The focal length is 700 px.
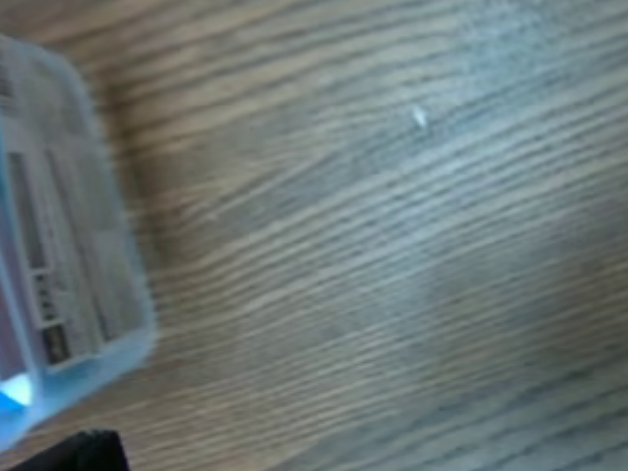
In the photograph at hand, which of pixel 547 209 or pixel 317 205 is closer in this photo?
pixel 547 209

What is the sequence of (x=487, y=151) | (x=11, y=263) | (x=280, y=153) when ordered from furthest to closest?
(x=280, y=153) → (x=487, y=151) → (x=11, y=263)

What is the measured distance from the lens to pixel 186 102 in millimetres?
248

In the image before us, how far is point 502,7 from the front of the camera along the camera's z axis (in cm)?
21.2

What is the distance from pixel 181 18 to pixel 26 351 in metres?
0.118

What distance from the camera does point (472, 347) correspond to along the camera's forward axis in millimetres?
225

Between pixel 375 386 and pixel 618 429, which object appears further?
pixel 375 386

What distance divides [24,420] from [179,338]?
6.7 cm

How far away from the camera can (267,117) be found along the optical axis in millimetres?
239

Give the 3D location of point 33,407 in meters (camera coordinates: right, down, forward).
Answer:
(-0.070, 0.044, 0.196)

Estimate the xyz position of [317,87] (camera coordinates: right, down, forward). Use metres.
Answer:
(0.002, -0.049, 0.233)

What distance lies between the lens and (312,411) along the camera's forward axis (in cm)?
24.4

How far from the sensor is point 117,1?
9.94 inches

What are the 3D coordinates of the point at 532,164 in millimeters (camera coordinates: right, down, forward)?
(70, -23, 214)

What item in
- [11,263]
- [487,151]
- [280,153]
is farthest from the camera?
[280,153]

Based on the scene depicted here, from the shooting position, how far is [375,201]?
0.230 m

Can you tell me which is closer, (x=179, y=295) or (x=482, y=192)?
(x=482, y=192)

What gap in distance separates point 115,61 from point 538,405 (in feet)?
0.606

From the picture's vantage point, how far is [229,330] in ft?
0.822

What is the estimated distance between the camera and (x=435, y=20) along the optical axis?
0.219 m

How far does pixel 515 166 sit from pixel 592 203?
1.07 inches

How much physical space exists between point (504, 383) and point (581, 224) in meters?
0.058

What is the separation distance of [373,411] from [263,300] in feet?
0.174
